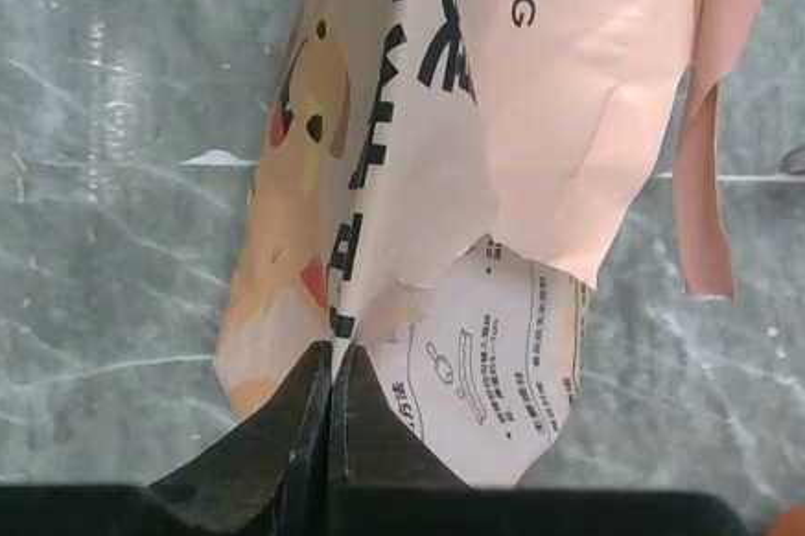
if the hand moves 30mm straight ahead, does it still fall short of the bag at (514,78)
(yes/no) yes
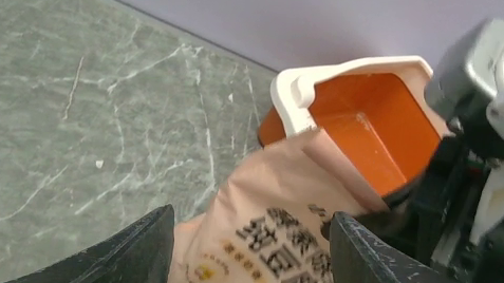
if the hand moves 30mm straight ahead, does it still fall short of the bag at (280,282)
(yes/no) yes
